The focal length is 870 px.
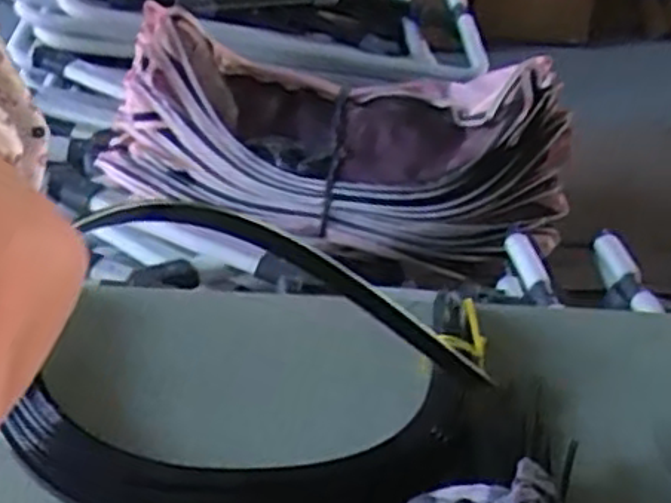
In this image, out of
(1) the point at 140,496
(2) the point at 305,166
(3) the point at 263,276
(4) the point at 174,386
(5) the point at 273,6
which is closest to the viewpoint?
(1) the point at 140,496

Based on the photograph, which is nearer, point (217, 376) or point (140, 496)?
point (140, 496)

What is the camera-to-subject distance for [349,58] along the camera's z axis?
172.2 cm

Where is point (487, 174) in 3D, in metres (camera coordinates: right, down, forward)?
(0.210, -0.107, 1.196)

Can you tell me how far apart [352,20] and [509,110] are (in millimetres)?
692

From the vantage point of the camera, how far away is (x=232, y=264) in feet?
3.723

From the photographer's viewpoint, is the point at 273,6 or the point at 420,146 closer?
the point at 420,146

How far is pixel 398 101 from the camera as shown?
1.307m

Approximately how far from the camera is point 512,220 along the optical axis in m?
1.248

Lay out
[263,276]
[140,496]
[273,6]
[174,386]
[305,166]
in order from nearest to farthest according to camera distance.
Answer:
[140,496] < [174,386] < [263,276] < [305,166] < [273,6]

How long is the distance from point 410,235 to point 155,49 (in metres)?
0.460

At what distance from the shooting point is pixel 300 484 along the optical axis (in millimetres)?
680

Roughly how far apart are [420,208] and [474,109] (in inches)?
6.37

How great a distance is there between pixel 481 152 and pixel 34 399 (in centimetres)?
71.5

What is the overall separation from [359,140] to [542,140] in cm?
25.6

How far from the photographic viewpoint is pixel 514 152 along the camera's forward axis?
47.05 inches

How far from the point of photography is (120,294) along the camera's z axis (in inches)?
35.98

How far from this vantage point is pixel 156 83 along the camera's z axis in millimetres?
1304

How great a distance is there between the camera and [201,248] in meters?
1.146

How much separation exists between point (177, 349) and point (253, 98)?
594 mm

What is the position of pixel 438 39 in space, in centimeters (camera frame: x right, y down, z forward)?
(23.9, -49.1, 201.2)

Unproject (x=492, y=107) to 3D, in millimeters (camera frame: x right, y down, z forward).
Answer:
(218, -201, 1208)
